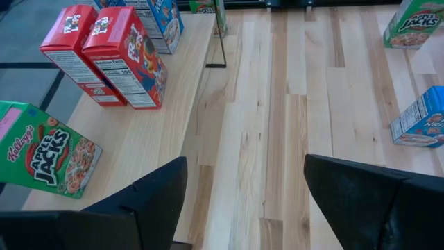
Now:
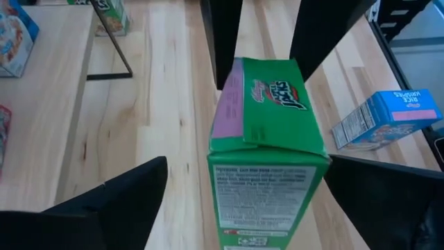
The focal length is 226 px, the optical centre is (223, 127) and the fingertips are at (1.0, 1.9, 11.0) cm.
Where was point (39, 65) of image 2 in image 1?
[182, 48]
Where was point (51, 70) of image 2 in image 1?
[189, 52]
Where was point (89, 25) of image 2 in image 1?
[212, 26]
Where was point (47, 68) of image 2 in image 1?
[187, 50]
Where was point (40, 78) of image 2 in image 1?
[183, 56]
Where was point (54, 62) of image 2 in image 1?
[191, 48]
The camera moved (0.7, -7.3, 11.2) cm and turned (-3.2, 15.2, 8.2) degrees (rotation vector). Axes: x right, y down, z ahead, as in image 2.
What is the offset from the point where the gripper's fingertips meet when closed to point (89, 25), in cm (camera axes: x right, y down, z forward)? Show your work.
Match in image 1: (212, 26)
Lens distortion: small
Corrected for the turn = (212, 26) rotated by (3.2, -15.2, -8.2) degrees = (132, 11)
Shift in x = 132 − 89 = 43 px
Pixels from centre = 132 − 223 = -91 px
Depth = (focal length × move right − pixels from centre × move ahead) / shift = (226 × 0.7 − (-91) × 11.2) / 43 = (158.2 − (-1019.2)) / 43 = 1177.4 / 43 = 27.4 cm
Right of the camera ≈ -16.5 cm
Down from the camera ≈ -12.5 cm
Offset = (right, down, depth) − fingertips = (-16.5, -12.5, 27.4) − (1.0, 1.9, 11.0) = (-17.5, -14.4, 16.4) cm
Would closing now pinch that exact spot? no
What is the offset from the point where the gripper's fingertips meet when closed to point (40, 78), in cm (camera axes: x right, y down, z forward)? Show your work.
Match in image 1: (183, 56)
Lens distortion: small
Corrected for the turn = (183, 56) rotated by (3.2, -15.2, -8.2) degrees = (103, 46)
Shift in x = 103 − 40 = 63 px
Pixels from centre = 103 − 223 = -120 px
Depth = (focal length × move right − pixels from centre × move ahead) / shift = (226 × 0.7 − (-120) × 11.2) / 63 = (158.2 − (-1344)) / 63 = 1502.2 / 63 = 23.8 cm
Right of the camera ≈ -19.7 cm
Down from the camera ≈ -5.2 cm
Offset = (right, down, depth) − fingertips = (-19.7, -5.2, 23.8) − (1.0, 1.9, 11.0) = (-20.7, -7.1, 12.8) cm
Would closing now pinch that exact spot? no
